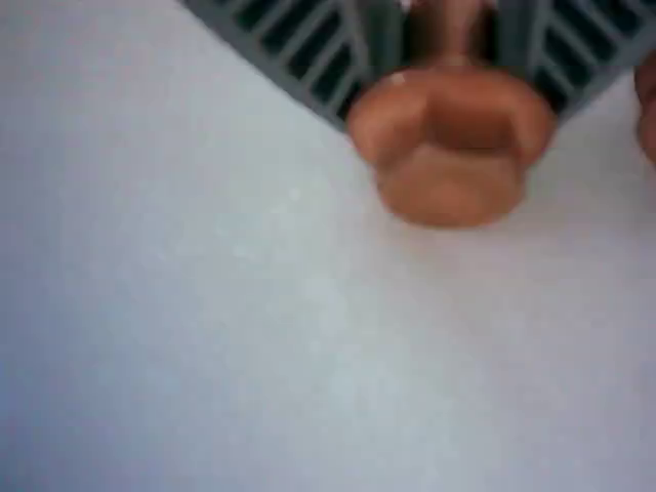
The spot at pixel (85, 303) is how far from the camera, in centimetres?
The camera is separated from the spot at pixel (85, 303) by 16.0 centimetres.

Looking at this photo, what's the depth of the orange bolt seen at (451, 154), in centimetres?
The estimated depth of the orange bolt seen at (451, 154) from the camera is 6.9 centimetres.

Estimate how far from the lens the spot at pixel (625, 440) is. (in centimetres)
Along the camera's viewing axis, the spot at pixel (625, 440) is 16.5 centimetres out.

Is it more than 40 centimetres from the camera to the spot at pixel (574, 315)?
no

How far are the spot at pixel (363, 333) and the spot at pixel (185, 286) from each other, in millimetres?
A straight line from the spot at pixel (363, 333) to the spot at pixel (185, 286) would be 62 millimetres long.

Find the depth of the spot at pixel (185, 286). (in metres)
The spot at pixel (185, 286) lies at roughly 0.154 metres from the camera.

